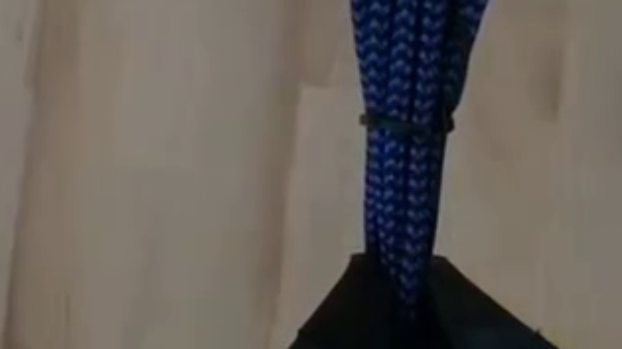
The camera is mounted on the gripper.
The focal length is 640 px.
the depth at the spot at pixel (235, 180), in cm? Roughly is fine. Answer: Its depth is about 33 cm.
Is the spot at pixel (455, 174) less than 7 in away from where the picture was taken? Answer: no
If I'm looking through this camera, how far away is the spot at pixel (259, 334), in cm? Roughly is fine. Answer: Its depth is about 33 cm.
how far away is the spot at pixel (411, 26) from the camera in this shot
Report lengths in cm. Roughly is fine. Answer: The spot at pixel (411, 26) sits about 9 cm away.
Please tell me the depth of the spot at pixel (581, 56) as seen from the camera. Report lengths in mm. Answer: The depth is 336 mm.
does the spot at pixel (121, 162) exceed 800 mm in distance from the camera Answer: no
